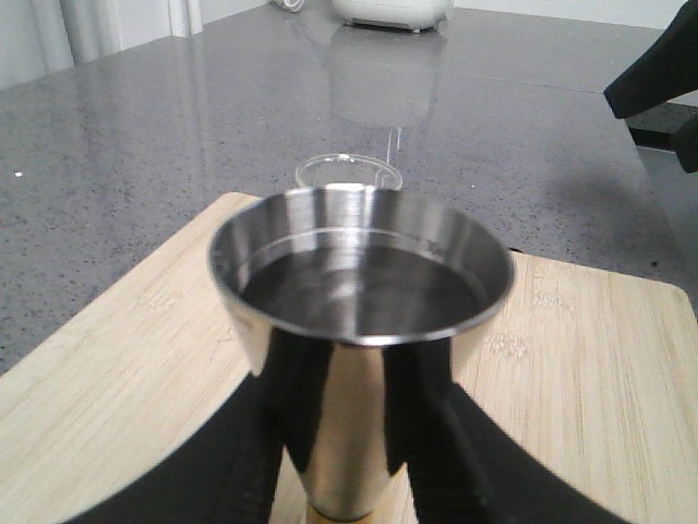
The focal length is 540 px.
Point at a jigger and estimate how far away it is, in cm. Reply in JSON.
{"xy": [362, 292], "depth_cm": 10.1}
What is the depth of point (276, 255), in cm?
9.9
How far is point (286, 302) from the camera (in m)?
0.097
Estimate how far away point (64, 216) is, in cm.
34.7
